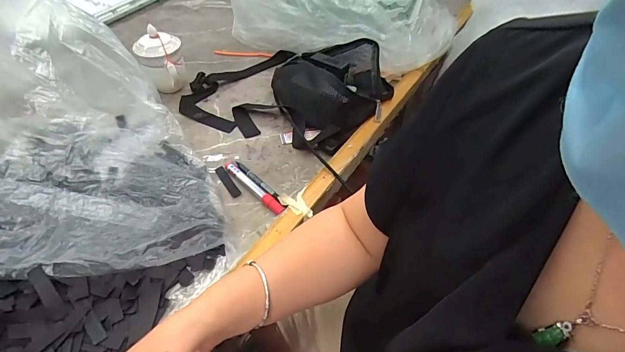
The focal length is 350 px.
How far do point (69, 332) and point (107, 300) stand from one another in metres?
0.046

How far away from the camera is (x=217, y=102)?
705 millimetres

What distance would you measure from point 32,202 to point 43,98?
20.2cm

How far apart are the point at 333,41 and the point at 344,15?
0.070 m

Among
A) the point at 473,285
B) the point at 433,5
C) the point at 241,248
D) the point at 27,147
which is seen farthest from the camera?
the point at 433,5

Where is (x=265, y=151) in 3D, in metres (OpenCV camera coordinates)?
(-0.085, -0.044, 0.616)

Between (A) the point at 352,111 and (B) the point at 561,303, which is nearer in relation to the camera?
(B) the point at 561,303

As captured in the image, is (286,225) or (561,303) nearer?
(561,303)

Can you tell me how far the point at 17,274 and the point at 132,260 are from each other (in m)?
0.128

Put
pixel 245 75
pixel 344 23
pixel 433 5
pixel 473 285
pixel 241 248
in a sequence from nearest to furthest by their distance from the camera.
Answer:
pixel 473 285 → pixel 241 248 → pixel 344 23 → pixel 245 75 → pixel 433 5

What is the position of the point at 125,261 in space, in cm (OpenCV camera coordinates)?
(-22.6, 10.4, 41.9)

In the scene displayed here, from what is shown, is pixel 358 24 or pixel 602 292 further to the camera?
pixel 358 24

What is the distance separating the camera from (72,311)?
397mm

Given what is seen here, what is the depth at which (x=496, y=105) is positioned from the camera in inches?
8.83

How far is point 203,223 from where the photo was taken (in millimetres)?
463

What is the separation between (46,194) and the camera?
1.636 ft

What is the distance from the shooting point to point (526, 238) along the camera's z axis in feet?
0.653

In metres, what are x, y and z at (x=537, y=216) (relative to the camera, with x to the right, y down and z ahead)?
(0.127, 0.023, 0.195)

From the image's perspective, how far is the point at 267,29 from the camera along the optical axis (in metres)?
0.774

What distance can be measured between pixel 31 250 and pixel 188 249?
19.4cm

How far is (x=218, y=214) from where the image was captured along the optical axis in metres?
0.487

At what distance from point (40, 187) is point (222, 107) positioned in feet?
1.074

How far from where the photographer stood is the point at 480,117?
0.756ft
